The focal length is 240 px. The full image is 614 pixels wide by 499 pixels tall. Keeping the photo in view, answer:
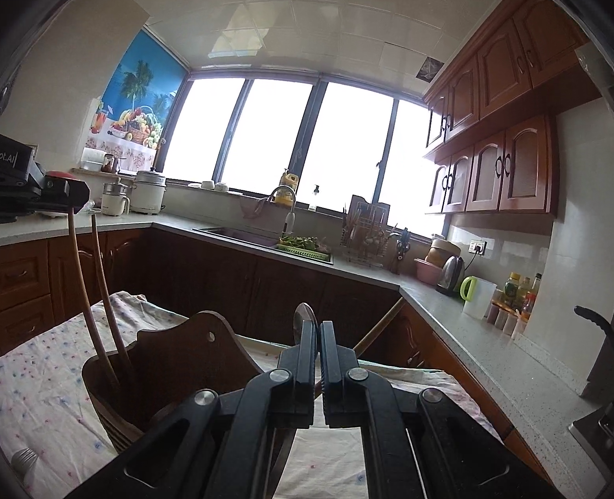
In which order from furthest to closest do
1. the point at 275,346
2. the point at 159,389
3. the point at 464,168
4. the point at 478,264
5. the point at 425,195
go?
the point at 425,195 > the point at 478,264 > the point at 464,168 > the point at 275,346 > the point at 159,389

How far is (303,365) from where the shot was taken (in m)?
0.081

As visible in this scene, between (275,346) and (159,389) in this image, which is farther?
(275,346)

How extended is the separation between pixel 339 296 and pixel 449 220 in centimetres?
129.7

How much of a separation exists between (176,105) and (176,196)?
998mm

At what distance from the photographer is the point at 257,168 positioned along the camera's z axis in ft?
6.307

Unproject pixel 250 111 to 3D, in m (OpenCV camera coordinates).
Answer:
(-0.509, -1.246, 1.879)

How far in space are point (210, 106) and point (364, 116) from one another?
1417 millimetres

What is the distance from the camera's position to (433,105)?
4.810 feet

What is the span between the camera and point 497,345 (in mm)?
522

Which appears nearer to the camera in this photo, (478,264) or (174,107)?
(478,264)

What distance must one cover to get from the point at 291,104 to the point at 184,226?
1362 millimetres

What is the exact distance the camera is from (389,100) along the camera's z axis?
1.749 metres

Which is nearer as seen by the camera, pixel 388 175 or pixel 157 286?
pixel 157 286

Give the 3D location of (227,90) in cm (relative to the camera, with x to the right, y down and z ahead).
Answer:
(-76.4, -152.5, 185.1)

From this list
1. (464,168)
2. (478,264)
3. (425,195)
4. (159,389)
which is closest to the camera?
(159,389)

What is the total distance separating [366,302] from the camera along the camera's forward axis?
114.8cm

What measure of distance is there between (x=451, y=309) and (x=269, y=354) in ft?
2.691

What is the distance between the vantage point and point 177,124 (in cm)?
191.7

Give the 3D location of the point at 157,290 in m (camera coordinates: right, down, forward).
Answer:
(-0.923, 0.237, 1.271)

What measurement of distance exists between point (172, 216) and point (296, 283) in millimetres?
1191

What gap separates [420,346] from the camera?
725mm

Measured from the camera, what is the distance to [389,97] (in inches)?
68.45
